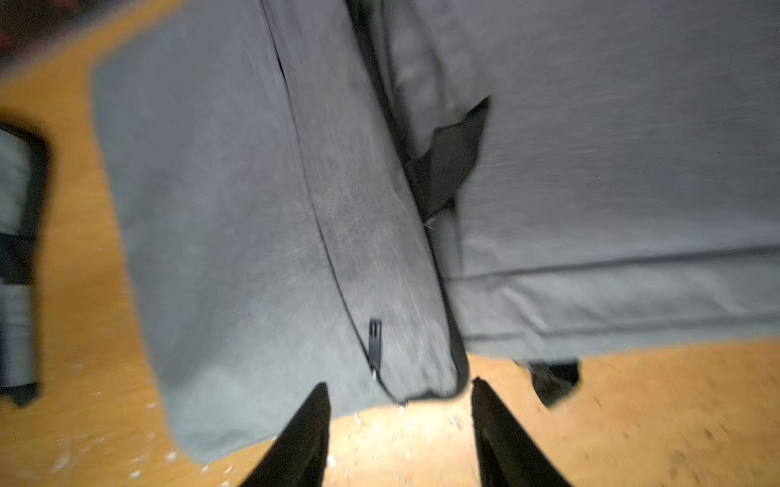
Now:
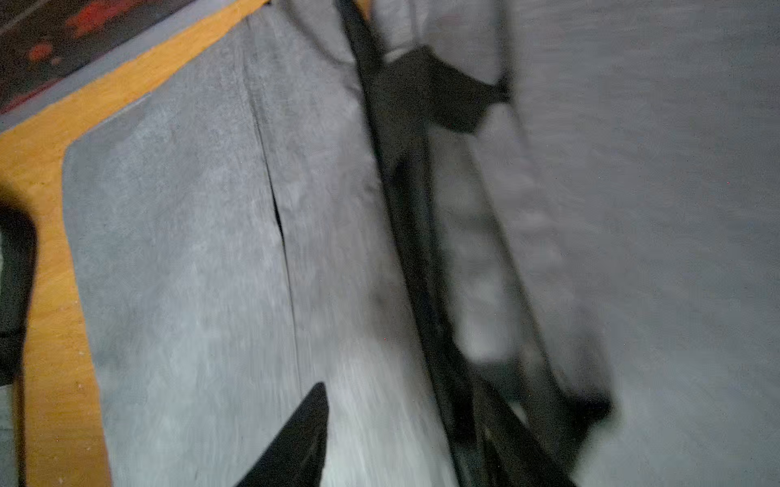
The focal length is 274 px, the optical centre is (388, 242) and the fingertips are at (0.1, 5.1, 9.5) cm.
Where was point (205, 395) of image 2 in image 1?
[225, 213]
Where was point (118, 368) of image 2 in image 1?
[146, 219]
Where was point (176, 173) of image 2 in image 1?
[196, 58]
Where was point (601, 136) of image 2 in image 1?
out of view
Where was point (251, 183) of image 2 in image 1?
[259, 50]
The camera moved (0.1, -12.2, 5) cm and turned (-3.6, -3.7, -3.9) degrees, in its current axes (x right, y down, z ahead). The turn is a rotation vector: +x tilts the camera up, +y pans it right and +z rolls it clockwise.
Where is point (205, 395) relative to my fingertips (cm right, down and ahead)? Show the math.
Match in image 1: (225, 213)
Lens distortion: small
Without the rotation = (225, 213) rotated by (3.6, 3.7, 3.9) degrees = (249, 187)
Shift in y = 187 - 395 = -208 px
Pixels from centre = 187 - 242 = -55 px
Depth = (focal length * move down - pixels from centre * move ahead) / shift = (274 * (-12.2) - (-55) * 5) / (-208) = (-3342.8 - (-275)) / (-208) = -3067.8 / (-208) = 14.7 cm
Right of the camera: about -9.9 cm
Down from the camera: about 7.7 cm
From the fingertips = (right, down, depth) - fingertips = (-9.9, 7.7, 14.7) - (0.1, 5.1, 9.5) = (-10.0, 2.6, 5.2) cm
Between the fingers? no
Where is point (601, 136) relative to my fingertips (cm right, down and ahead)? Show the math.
Match in image 1: out of view, so can't triangulate
Depth: about 9.6 cm
Right of the camera: about 7.5 cm
Down from the camera: about -3.5 cm
From the fingertips = (right, down, depth) - fingertips = (7.5, -3.5, 9.6) - (0.1, 5.1, 9.5) = (7.4, -8.6, 0.1) cm
Between the fingers? no
